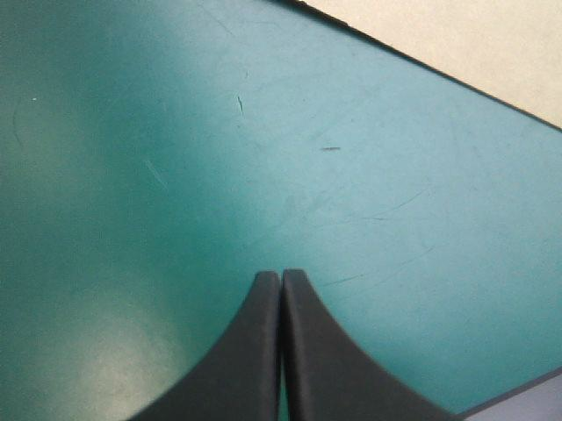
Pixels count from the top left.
Is the distance from the camera to the surface at column 335, row 373 greater than the distance to the surface at column 169, row 353?
Answer:
No
Find the depth of the surface at column 112, row 360.
Answer:
Approximately 20.1 centimetres
what's the real distance the surface at column 378, row 87 to the surface at column 169, row 353
Answer:
Approximately 16.4 centimetres
Find the distance between the surface at column 498, row 164 and the surface at column 503, row 90.
Answer:
Approximately 3.8 centimetres
Straight-line distance, the surface at column 112, row 360 to the surface at column 491, row 138?
Answer:
Approximately 20.8 centimetres
From where this photo was taken, how far away is the surface at column 503, row 90?
Answer:
Approximately 21.8 centimetres
